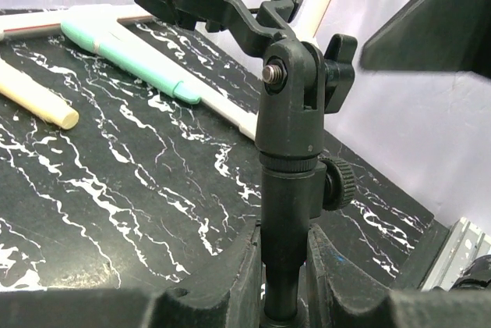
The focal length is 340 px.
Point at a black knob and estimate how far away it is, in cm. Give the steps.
Position in the image: (340, 179)
Endpoints: (337, 157), (340, 209)
Span in the image = √((340 − 337)² + (209 − 157)²) = 52 px
True span ≈ 2.0 cm
Depth = focal length × true span / span in the image = 340 × 2.0 / 52 = 13.1 cm
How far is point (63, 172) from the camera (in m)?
0.361
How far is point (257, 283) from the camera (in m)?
0.118
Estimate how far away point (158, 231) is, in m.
0.356
